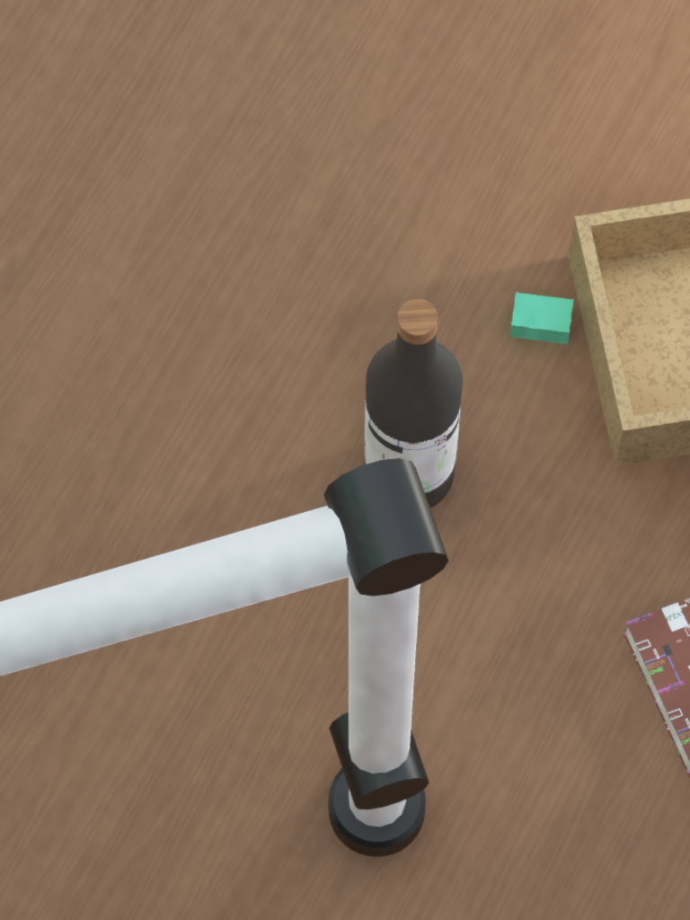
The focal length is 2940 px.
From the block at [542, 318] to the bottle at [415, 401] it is 0.27 meters.
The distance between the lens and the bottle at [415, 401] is 2.27 meters.
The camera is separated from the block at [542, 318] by 2.51 meters.
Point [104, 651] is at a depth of 2.41 meters.
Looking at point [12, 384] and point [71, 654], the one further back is point [12, 384].
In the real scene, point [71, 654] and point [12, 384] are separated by 0.68 meters, point to point.
